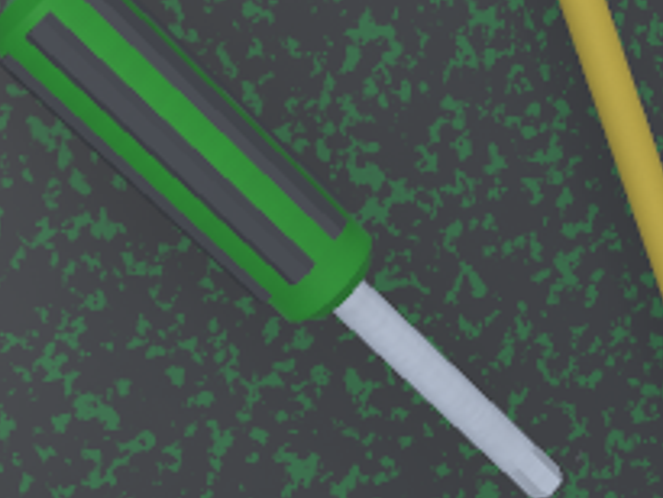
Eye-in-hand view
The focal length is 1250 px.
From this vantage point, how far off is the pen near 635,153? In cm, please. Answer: 25.9
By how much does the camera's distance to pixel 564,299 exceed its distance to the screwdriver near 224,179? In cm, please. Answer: 5.0
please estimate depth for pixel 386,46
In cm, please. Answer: 24.8
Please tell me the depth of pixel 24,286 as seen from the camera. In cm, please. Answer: 23.1
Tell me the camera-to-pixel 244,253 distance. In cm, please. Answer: 22.3
